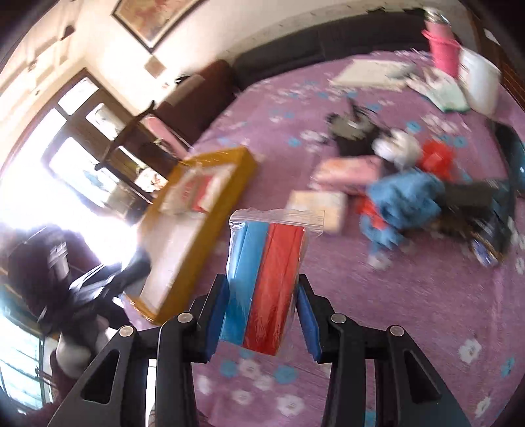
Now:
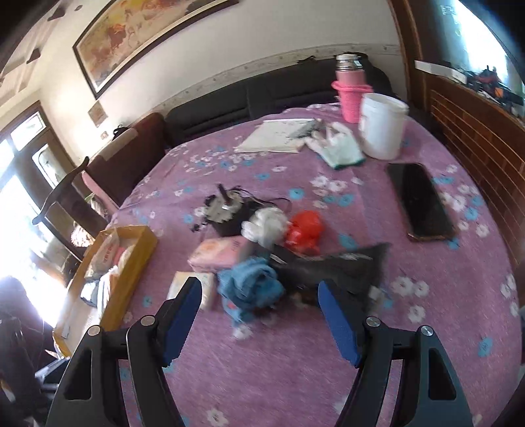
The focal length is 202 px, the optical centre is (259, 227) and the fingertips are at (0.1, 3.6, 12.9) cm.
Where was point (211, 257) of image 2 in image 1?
[343, 173]
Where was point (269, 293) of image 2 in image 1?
[426, 210]
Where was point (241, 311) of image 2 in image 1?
[394, 231]
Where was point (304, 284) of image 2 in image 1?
[458, 206]
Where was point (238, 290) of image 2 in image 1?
[405, 201]
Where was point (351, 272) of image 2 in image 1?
[498, 200]
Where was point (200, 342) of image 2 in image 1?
[327, 272]
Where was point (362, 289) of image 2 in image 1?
[504, 218]
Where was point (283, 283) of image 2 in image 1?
[437, 203]
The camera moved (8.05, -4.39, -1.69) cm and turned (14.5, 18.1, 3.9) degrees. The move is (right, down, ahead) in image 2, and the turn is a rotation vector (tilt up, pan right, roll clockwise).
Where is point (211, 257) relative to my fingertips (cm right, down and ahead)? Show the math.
Match in image 1: (343, 173)
Lens distortion: too large to triangulate
Depth by eye ≈ 24.9 cm
Right of the camera ≈ -6.1 cm
Down from the camera ≈ 3.8 cm
Offset = (right, down, depth) − fingertips = (-6.1, 3.8, 24.9) − (0.1, 3.6, 12.9) = (-6.2, 0.2, 12.0) cm
Would the fingertips close on that exact spot? no
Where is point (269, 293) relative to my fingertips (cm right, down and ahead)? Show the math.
Match in image 1: (426, 210)
Lens distortion: too large to triangulate
Depth by eye ≈ 17.0 cm
Right of the camera ≈ 0.9 cm
Down from the camera ≈ 5.8 cm
Offset = (right, down, depth) − fingertips = (0.9, 5.8, 17.0) − (0.1, 3.6, 12.9) = (0.8, 2.2, 4.1) cm
Would the fingertips close on that exact spot? no
